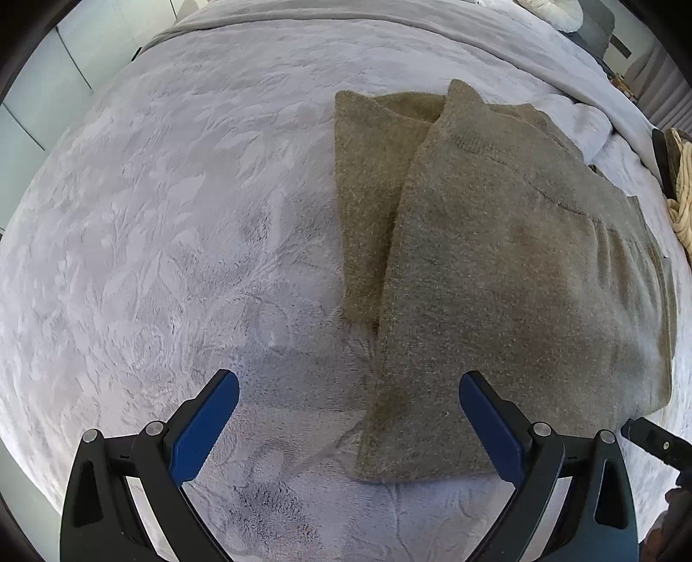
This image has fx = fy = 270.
**Question:** How far into the scene is pixel 394,244, counting from the camera in millimeters?
**Answer:** 136 millimetres

**Question:** How far are pixel 394,244 and pixel 260,319 from each other in millimeters?
**Answer:** 82 millimetres

**Question:** Determine the distance from pixel 496,309 to pixel 315,368. Report lengths in millimeters.
**Answer:** 107 millimetres

**Question:** How far away does pixel 449,317 sit from the point where this was shot in millimeters?
**Answer:** 133 millimetres

**Question:** Please report the distance between the lens and pixel 496,309. Report lengths in millimeters.
**Answer:** 136 millimetres

